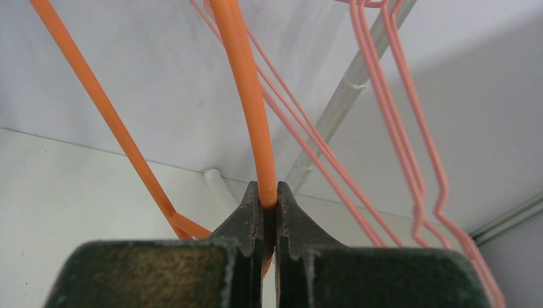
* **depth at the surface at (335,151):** 544mm
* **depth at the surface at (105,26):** 380mm
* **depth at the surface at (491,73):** 421mm
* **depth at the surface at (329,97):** 455mm
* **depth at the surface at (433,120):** 485mm
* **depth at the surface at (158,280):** 31mm
